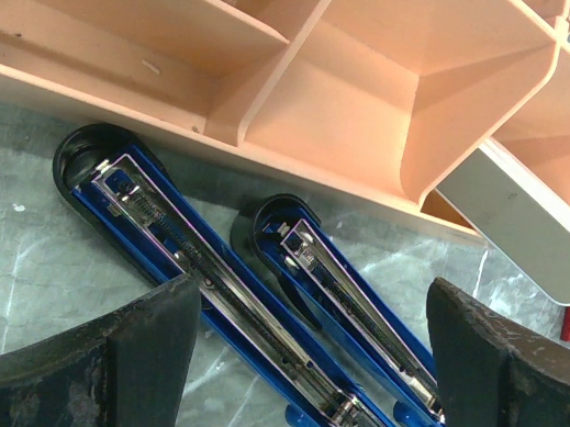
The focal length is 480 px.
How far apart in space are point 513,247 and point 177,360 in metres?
0.142

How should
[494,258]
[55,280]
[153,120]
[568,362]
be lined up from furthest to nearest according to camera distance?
1. [494,258]
2. [55,280]
3. [153,120]
4. [568,362]

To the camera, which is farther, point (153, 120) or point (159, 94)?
point (159, 94)

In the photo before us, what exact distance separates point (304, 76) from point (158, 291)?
3.64 inches

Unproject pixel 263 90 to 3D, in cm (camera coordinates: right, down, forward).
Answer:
(-0.6, -3.5, 13.7)

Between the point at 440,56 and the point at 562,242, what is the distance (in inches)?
3.50

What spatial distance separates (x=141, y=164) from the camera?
6.02 inches

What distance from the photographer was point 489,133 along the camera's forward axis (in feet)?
0.532

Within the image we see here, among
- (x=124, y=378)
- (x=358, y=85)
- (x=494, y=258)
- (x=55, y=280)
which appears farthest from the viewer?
(x=494, y=258)

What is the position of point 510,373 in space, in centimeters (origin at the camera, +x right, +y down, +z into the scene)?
(3.8, 2.7, 7.7)

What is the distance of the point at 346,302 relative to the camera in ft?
0.650

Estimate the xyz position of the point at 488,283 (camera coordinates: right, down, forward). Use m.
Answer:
(0.122, 0.042, 0.272)

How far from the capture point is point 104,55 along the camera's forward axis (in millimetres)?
154

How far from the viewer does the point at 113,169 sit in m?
0.149

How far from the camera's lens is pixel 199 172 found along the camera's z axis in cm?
18.3

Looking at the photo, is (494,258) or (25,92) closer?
(25,92)

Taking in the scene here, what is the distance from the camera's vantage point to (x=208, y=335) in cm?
18.7

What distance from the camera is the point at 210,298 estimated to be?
0.170m

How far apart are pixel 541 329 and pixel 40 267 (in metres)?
0.299

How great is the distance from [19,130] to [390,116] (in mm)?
132

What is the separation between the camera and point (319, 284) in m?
0.190

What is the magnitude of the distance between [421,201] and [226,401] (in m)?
0.112

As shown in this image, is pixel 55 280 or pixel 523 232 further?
pixel 523 232
